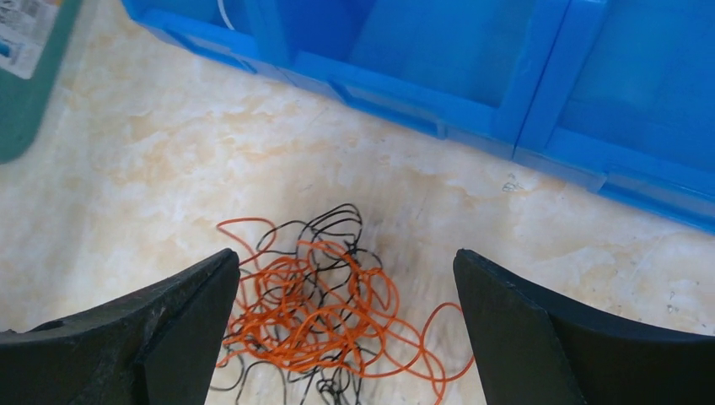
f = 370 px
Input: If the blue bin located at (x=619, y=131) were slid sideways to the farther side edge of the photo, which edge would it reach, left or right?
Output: left
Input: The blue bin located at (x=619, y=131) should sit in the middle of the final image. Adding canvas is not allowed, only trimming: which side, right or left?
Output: left
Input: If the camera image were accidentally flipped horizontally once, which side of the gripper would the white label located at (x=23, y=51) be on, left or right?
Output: right
